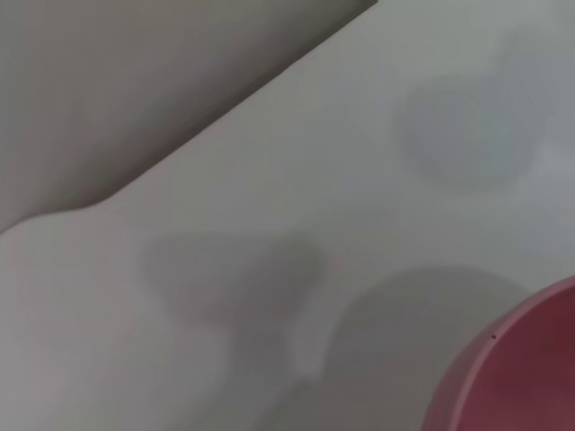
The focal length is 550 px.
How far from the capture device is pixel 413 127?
1.136ft

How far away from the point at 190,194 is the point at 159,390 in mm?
116

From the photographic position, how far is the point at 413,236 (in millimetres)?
316

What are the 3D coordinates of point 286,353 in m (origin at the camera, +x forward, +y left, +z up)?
(0.294, -0.002, -0.073)

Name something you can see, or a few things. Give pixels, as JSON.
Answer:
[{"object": "bowl", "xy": [521, 368]}]

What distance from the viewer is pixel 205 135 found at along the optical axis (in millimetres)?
357

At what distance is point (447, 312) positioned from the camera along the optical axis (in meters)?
0.297

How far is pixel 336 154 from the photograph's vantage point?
34.2 centimetres

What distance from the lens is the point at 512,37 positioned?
0.370 metres

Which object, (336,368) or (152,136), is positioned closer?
(336,368)

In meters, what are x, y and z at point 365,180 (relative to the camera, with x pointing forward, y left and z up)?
(0.333, -0.051, 0.023)

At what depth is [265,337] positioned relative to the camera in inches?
11.74

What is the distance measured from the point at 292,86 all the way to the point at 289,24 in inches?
2.25

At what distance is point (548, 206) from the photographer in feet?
1.044

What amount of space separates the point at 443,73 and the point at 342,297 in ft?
0.549

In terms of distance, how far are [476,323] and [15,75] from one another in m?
0.274
